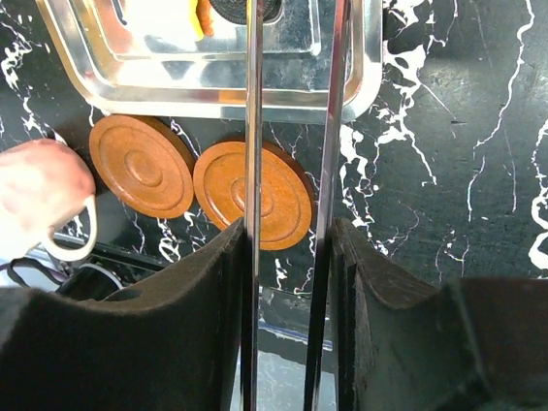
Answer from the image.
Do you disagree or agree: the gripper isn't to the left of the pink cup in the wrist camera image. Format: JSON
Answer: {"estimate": "agree"}
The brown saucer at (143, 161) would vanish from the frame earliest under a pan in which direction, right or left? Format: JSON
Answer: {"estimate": "right"}
